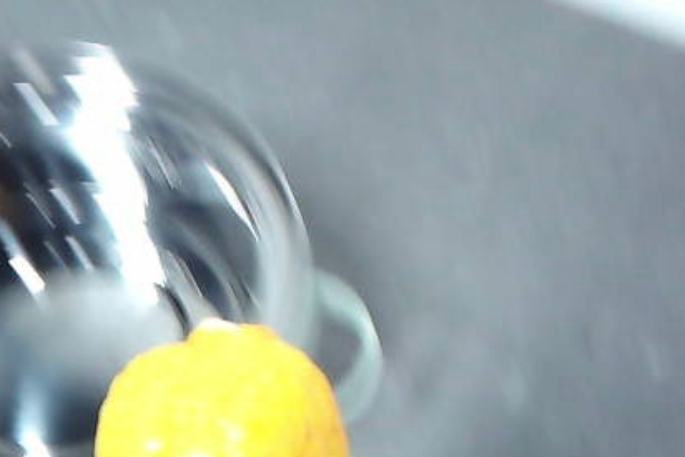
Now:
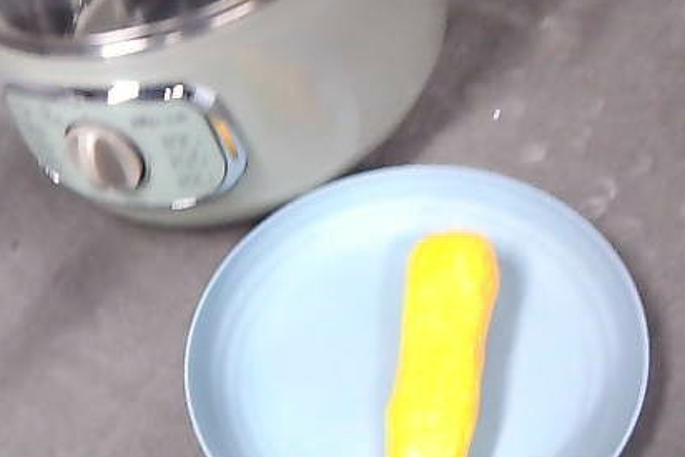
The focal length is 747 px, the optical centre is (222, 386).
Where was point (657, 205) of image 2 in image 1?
out of view
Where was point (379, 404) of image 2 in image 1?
out of view
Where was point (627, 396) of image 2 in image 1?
out of view
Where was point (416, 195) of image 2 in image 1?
out of view
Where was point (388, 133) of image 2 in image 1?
out of view
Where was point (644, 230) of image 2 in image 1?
out of view
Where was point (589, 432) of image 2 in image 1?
out of view
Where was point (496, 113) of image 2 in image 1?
out of view
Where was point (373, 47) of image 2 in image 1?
out of view
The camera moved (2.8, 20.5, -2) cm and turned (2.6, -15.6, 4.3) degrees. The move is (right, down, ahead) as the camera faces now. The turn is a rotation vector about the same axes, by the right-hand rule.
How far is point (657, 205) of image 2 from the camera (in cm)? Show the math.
In image 1: out of view, so can't triangulate
Depth by eye: about 35.4 cm
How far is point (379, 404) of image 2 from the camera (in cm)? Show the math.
In image 1: out of view, so can't triangulate
Depth by eye: about 34.3 cm
